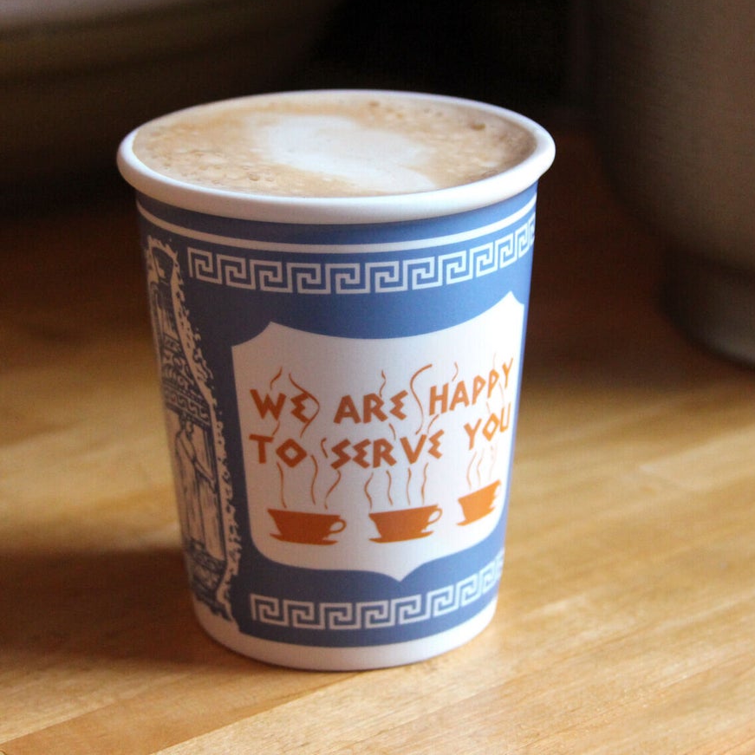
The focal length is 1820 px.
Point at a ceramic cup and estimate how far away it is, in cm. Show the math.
Pixel: (340, 364)
Edges: (331, 91), (348, 667)
Size in the image = √((348 - 331)² + (667 - 91)²) = 576 px
Physical size ≈ 10.6 cm
Depth = focal length · physical size / size in the image = 1820 · 10.6 / 576 = 33.5 cm
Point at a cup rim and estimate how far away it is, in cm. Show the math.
Pixel: (346, 206)
Edges: (127, 182), (547, 168)
Size in the image = √((547 - 127)² + (182 - 168)²) = 420 px
Physical size ≈ 7.3 cm
Depth = focal length · physical size / size in the image = 1820 · 7.3 / 420 = 31.6 cm
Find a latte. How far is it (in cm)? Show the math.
Pixel: (334, 143)
Edges: (133, 146), (535, 143)
Size in the image = √((535 - 133)² + (146 - 143)²) = 402 px
Physical size ≈ 7.7 cm
Depth = focal length · physical size / size in the image = 1820 · 7.7 / 402 = 34.9 cm
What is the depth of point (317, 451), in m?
0.33
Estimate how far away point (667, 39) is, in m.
0.45
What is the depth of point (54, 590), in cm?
38.3
